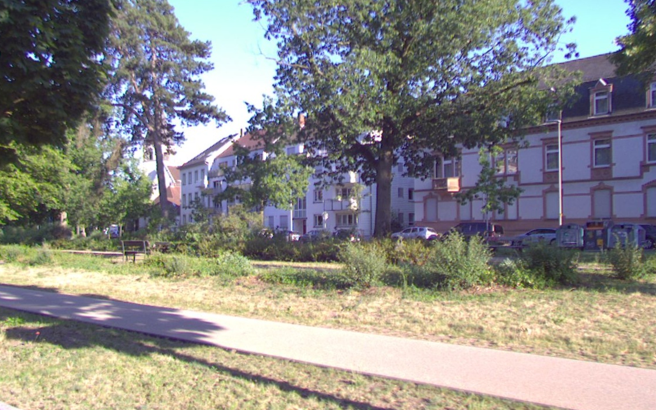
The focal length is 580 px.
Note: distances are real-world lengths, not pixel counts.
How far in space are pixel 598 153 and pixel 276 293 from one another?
131 feet

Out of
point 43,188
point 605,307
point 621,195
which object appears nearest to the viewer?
point 605,307

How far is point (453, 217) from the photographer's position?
53.0 meters

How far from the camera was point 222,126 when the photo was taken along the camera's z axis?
52256 millimetres

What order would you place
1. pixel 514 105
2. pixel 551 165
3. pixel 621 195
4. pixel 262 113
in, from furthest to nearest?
pixel 262 113, pixel 551 165, pixel 621 195, pixel 514 105

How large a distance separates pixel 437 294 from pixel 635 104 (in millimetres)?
38964

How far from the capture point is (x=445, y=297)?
10793mm

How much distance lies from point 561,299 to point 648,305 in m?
1.24

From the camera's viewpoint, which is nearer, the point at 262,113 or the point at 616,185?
the point at 616,185

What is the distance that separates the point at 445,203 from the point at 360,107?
83.8 ft

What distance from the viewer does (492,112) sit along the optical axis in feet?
105

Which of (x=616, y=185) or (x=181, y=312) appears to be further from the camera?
(x=616, y=185)

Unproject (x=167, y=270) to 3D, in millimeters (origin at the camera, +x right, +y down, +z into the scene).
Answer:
(-4130, 1628, 14741)

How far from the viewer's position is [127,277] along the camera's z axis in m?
15.6

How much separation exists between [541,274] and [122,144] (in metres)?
43.0

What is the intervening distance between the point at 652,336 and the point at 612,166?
40.7m

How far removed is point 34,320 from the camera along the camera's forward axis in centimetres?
983

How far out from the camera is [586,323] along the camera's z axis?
8.05 metres

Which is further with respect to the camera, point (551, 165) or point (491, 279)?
point (551, 165)

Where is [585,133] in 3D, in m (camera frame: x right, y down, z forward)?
(19.56, -5.28, 45.44)

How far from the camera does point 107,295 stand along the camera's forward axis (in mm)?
13360

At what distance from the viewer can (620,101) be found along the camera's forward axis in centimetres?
4382

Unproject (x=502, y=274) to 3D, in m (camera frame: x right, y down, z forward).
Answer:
(3.42, 1.34, 11.57)
